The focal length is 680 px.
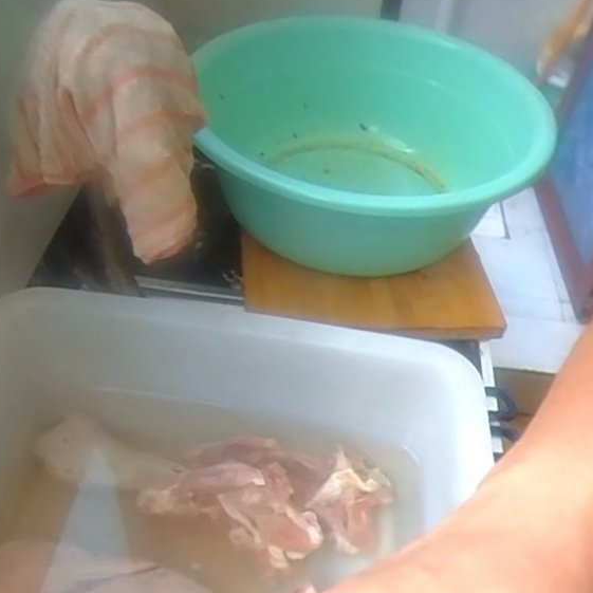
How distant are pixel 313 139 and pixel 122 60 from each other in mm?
611

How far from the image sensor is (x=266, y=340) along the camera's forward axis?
0.544 metres

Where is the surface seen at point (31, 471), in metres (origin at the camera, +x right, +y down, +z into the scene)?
(-0.227, 0.150, 0.582)

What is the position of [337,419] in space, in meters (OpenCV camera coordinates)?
(0.035, 0.103, 0.576)

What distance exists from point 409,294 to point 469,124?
0.693 m

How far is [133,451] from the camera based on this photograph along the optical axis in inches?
22.52

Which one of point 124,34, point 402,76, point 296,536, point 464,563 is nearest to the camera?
point 464,563

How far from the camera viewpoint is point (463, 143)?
1373 millimetres

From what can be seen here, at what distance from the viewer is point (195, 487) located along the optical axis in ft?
1.779

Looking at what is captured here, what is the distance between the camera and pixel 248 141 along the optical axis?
103.7cm

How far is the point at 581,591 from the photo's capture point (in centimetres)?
15.3

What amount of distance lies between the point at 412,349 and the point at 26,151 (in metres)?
0.329

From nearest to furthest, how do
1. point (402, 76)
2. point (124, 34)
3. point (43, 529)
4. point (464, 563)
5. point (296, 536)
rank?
1. point (464, 563)
2. point (124, 34)
3. point (296, 536)
4. point (43, 529)
5. point (402, 76)

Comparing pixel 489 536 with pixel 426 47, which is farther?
pixel 426 47

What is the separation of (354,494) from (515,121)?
1.104 metres

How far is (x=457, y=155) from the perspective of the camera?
137.2cm

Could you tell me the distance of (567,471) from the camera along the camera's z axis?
19.4 centimetres

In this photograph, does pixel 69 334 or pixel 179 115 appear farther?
pixel 69 334

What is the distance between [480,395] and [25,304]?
14.42 inches

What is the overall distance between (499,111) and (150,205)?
3.681 ft

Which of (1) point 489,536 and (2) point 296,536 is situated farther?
(2) point 296,536

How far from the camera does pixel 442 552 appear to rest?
0.169 meters

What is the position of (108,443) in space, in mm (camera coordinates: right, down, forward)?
(-158, 123, 572)
